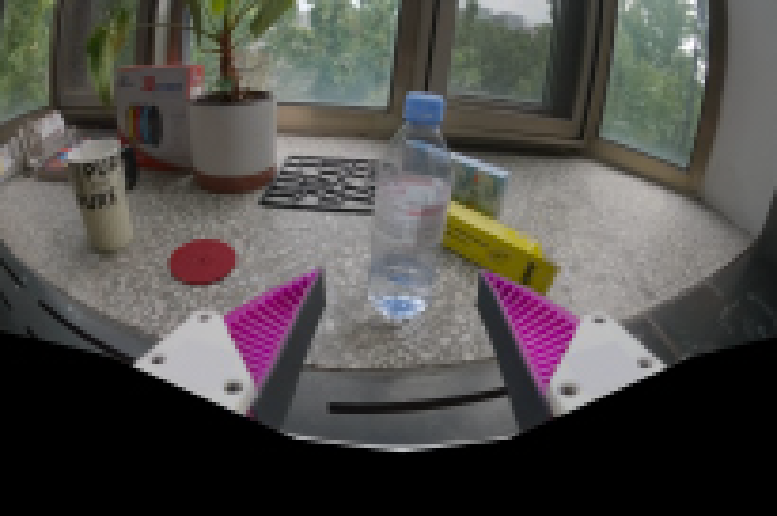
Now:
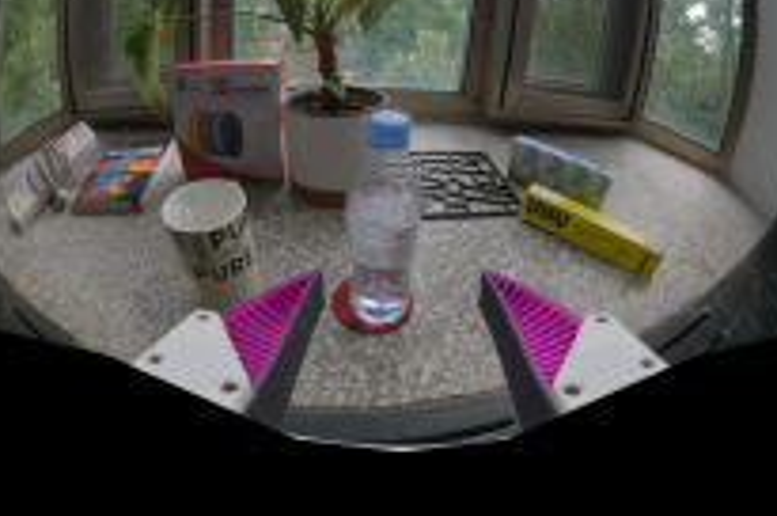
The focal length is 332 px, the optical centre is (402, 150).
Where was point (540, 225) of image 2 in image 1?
hidden
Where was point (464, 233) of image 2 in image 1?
[322, 223]
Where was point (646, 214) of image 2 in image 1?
[567, 226]
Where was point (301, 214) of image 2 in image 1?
[190, 193]
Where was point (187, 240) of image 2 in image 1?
[71, 171]
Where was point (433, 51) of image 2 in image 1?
[362, 68]
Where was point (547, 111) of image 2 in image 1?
[477, 127]
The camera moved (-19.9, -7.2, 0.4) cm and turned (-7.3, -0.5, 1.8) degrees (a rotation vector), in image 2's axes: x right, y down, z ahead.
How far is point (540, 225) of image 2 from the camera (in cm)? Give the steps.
In image 1: hidden, so can't triangulate
Estimated depth ≈ 48.4 cm
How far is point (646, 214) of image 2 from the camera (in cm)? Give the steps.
In image 1: (567, 226)
Lens distortion: too large to triangulate
Estimated depth ≈ 52.9 cm
